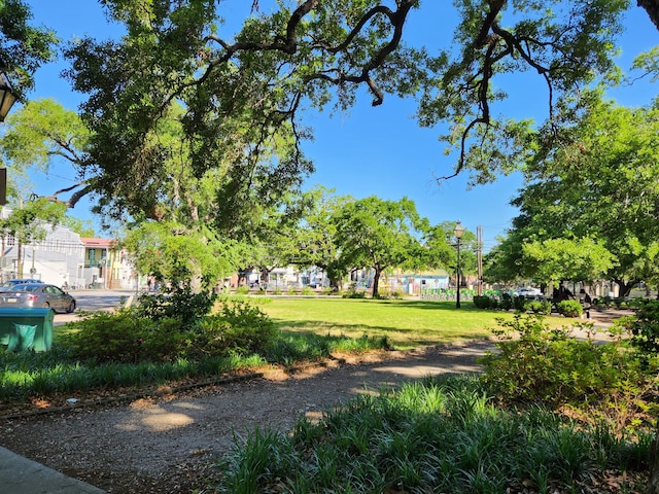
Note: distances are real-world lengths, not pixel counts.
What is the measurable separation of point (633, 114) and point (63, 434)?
2346 centimetres

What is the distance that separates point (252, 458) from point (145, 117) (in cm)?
628

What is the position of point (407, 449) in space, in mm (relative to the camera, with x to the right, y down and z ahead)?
(599, 1559, 3223)

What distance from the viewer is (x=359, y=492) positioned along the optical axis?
273 centimetres

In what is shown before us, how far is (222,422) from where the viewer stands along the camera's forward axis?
4.95m

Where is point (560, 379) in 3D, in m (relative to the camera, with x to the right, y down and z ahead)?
(2.47, 1.42, 4.47)

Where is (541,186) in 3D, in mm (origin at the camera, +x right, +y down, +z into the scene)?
(5838, -1662, 11539)

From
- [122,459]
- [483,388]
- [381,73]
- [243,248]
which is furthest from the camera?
[243,248]

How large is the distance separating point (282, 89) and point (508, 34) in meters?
4.73

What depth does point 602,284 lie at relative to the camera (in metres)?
71.0

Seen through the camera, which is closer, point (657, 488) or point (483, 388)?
point (657, 488)

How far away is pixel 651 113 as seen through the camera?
17.8 metres

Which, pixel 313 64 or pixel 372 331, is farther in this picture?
pixel 372 331

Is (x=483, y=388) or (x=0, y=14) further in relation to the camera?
(x=0, y=14)

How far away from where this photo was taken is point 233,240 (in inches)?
1081

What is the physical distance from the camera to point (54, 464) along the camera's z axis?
12.3 feet

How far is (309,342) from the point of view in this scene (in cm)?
958

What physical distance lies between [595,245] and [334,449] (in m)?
21.8

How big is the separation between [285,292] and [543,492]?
50883 millimetres

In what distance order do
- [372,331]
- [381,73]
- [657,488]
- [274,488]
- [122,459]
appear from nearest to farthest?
[657,488] < [274,488] < [122,459] < [381,73] < [372,331]

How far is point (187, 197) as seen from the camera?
22.8m

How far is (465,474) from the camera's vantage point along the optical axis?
2910 mm

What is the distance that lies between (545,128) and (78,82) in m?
9.89
